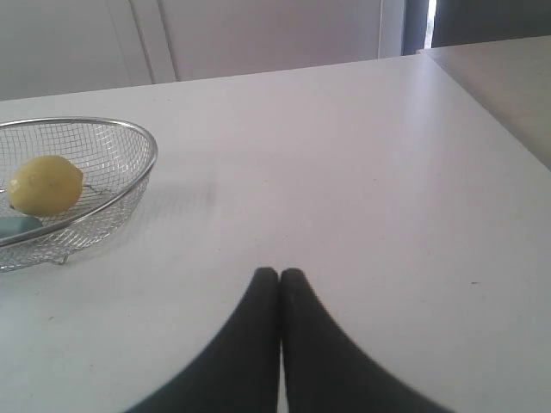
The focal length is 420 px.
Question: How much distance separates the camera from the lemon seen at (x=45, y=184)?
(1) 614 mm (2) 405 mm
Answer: 2

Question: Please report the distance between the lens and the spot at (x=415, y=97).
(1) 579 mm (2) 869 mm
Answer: 1

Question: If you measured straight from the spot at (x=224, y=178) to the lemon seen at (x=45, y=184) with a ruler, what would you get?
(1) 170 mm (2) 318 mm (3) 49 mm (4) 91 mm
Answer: 1

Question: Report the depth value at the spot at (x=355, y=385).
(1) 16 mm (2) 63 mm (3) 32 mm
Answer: 2

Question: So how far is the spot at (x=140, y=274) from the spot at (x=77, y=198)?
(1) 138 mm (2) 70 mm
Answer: 1

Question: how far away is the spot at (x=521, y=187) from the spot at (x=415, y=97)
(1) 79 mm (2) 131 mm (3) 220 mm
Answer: 3

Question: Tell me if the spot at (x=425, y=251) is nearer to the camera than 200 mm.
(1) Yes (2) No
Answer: 2

